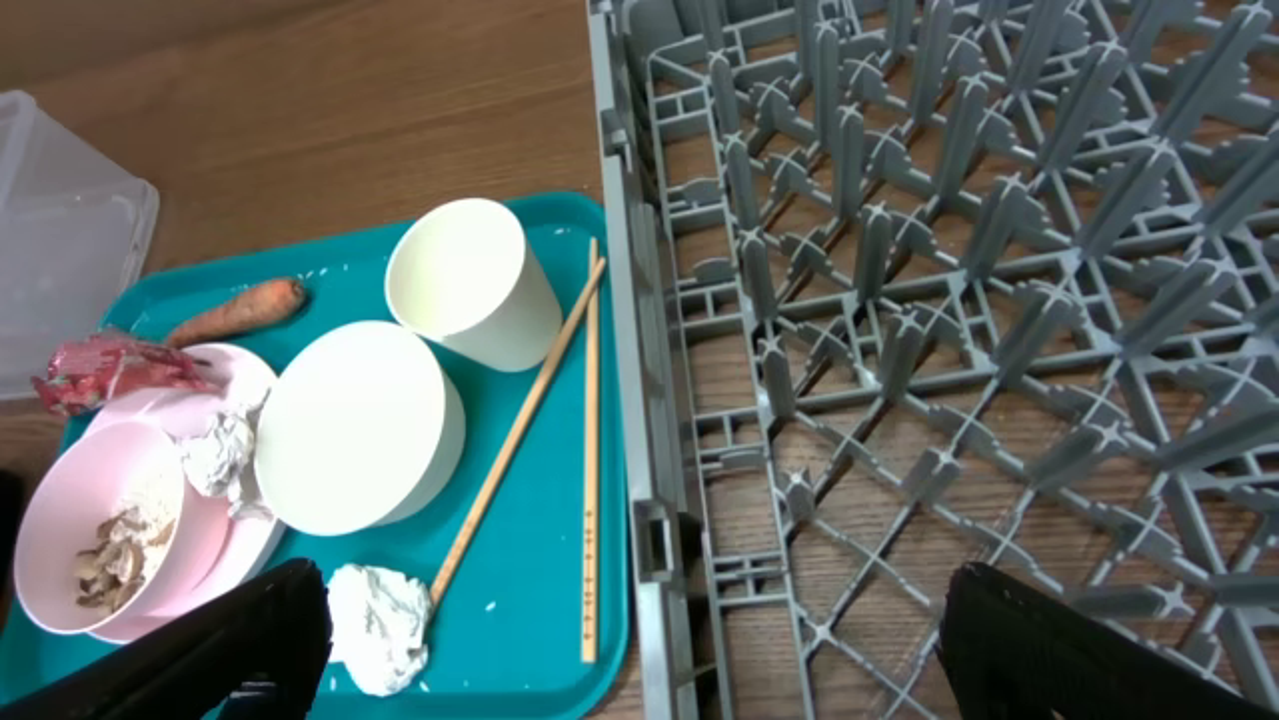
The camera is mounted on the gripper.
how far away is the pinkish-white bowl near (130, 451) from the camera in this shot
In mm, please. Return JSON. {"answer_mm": 415}
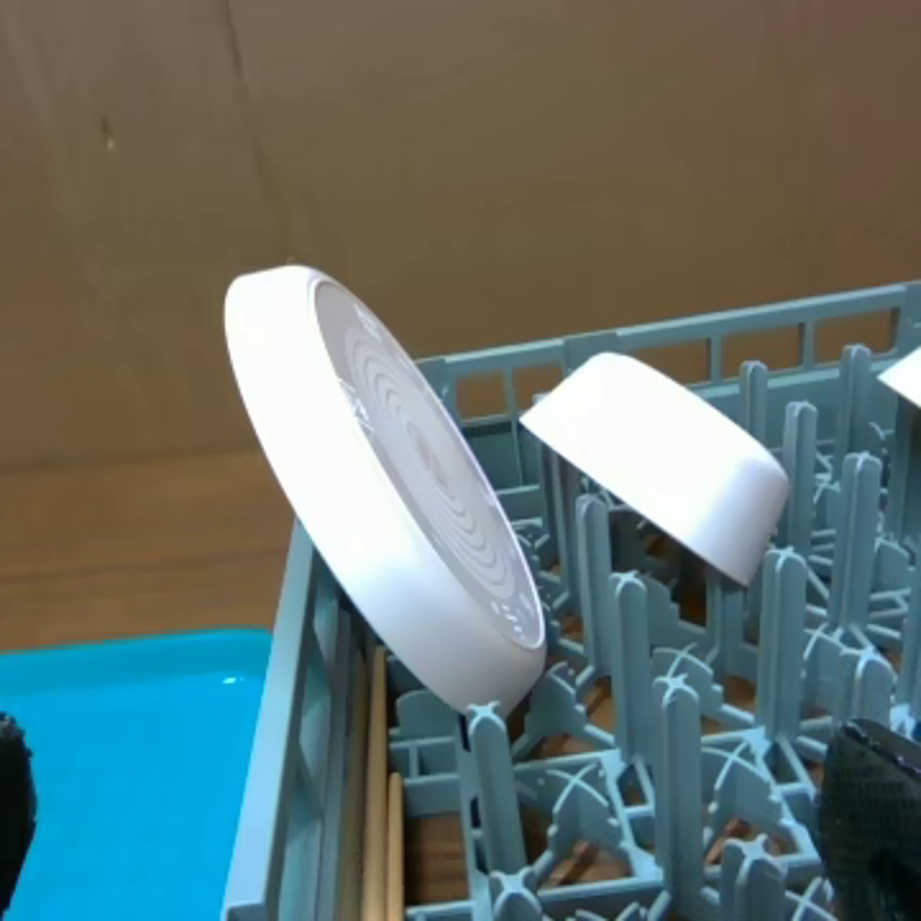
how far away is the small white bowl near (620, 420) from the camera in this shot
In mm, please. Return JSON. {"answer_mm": 315}
